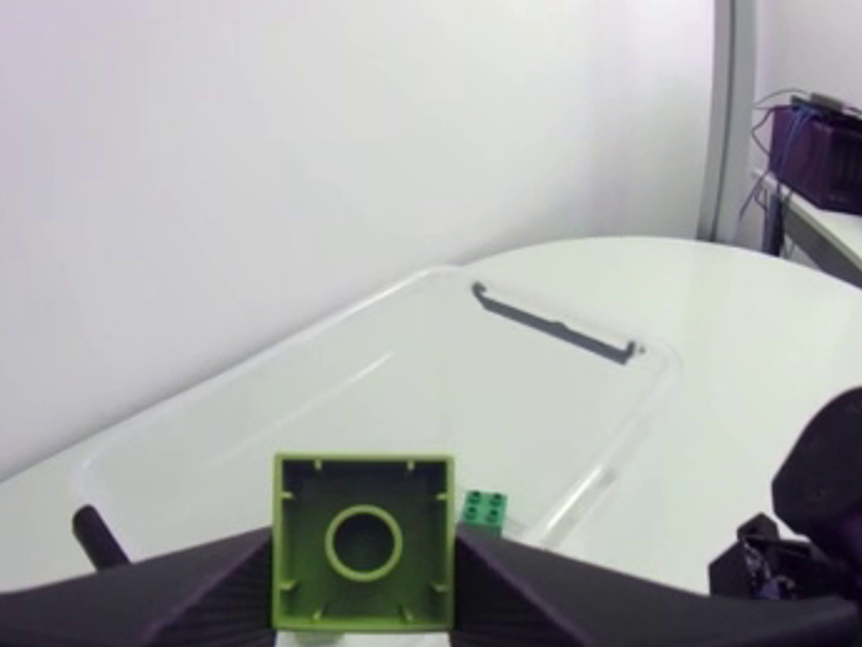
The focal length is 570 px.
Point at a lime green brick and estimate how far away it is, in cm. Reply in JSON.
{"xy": [363, 543], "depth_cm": 10.0}
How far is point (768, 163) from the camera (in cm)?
108.2
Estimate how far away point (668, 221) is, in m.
1.14
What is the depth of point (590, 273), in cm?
72.9
